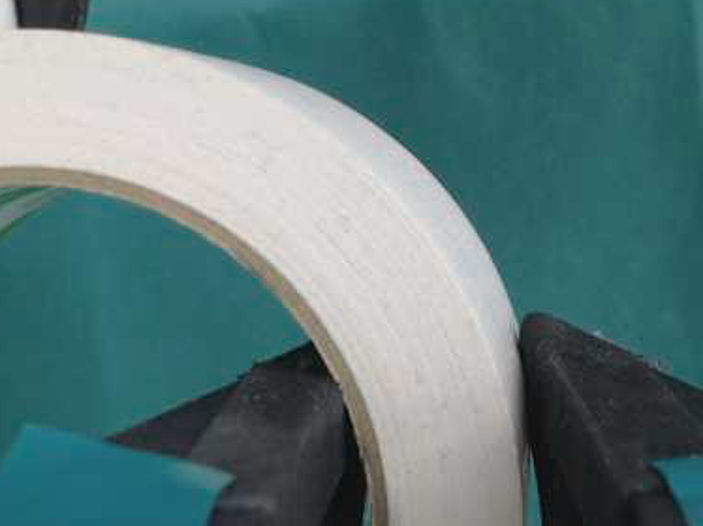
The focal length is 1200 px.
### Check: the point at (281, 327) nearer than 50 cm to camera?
yes

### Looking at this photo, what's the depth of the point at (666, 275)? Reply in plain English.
Judging by eye, the point at (666, 275) is 31.3 cm from the camera.

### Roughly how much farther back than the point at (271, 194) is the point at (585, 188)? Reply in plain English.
Relative to the camera, the point at (585, 188) is deeper than the point at (271, 194) by 19.5 cm.

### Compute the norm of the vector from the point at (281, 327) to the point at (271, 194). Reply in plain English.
The actual distance between the point at (281, 327) and the point at (271, 194) is close to 20.0 cm.

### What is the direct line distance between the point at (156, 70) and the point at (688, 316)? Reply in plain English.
The distance of the point at (156, 70) from the point at (688, 316) is about 22.2 cm.

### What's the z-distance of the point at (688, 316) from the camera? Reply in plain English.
Relative to the camera, the point at (688, 316) sits at a depth of 31.2 cm.

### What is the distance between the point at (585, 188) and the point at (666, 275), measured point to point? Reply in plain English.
The distance of the point at (585, 188) from the point at (666, 275) is about 3.1 cm.

